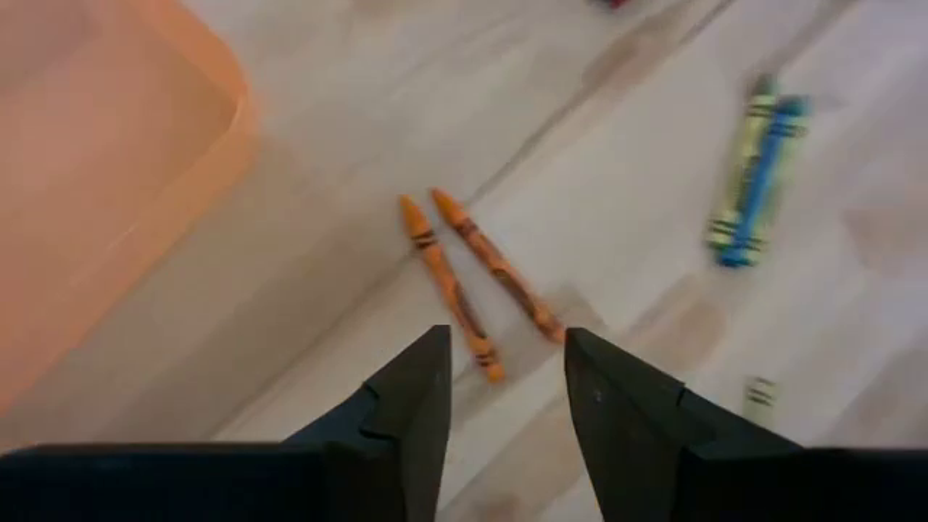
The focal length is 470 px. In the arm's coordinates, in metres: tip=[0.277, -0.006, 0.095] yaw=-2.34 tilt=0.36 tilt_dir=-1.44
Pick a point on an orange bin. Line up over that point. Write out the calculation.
Orange bin: at (87, 173)
Where the gripper would land: (440, 292)
Gap right in the image ≈ -0.136 m
Gap up in the image ≈ 0.051 m
Image right, in the arm's axes = (cos(yaw), sin(yaw)) = (cos(-2.34), sin(-2.34)) = (-0.696, -0.718)
Image up, in the arm's axes = (-sin(yaw), cos(yaw)) = (0.718, -0.696)
Move = gap right × image right + gap up × image up = -0.136 × (-0.696, -0.718) + 0.051 × (0.718, -0.696) = (0.131, 0.062) m
Goal = tip + move = (0.277, -0.006) + (0.131, 0.062) = (0.408, 0.056) m
Distance to move = √(0.131² + 0.062²) = 0.145 m
Lined up before the move (within 0.02 m)? 0.145 ≥ 0.02, so no
